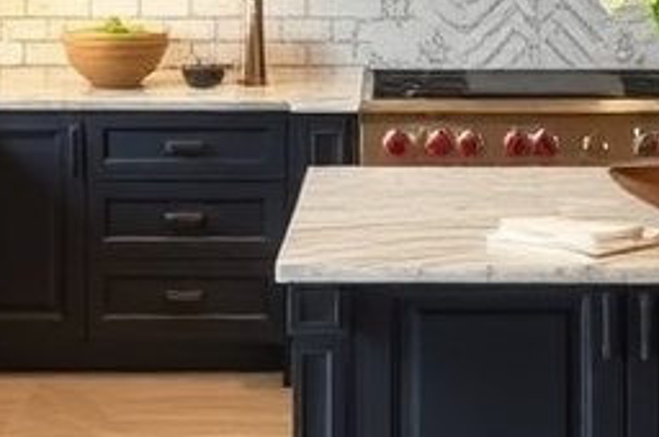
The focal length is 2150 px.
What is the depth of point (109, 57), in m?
6.195
